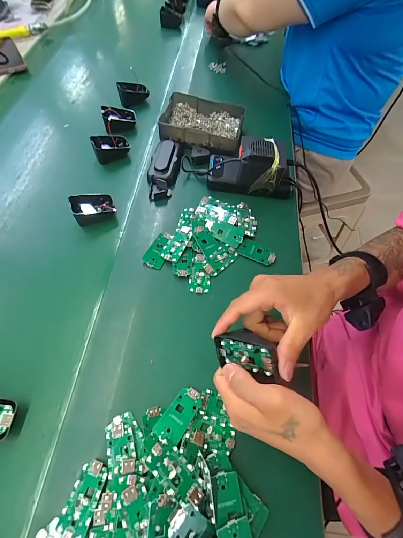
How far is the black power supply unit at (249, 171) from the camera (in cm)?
47.9
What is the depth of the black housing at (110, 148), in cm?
53.4
